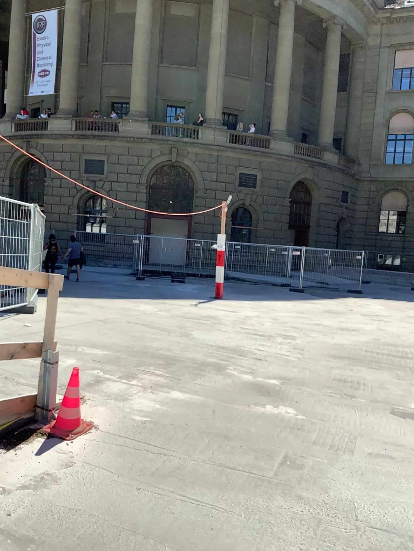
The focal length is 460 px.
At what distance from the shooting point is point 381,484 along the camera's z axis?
115 inches

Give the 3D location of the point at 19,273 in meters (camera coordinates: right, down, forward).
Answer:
(-1.37, 0.00, 3.35)

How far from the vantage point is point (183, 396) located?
164 inches

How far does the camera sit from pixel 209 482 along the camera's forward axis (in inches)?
112

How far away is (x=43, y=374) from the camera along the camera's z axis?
11.7 ft

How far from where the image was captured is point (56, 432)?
3320mm

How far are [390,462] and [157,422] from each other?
68.1 inches

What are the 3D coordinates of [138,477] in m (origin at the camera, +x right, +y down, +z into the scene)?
(-0.43, 1.26, 2.85)

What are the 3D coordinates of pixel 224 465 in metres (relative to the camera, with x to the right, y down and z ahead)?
(0.11, 1.26, 3.04)

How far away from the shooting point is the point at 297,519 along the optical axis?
2531mm

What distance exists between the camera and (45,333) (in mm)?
3547

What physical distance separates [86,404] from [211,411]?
105 cm

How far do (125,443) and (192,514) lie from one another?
0.91m

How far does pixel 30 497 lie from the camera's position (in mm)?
2594

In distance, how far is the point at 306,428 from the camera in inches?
143
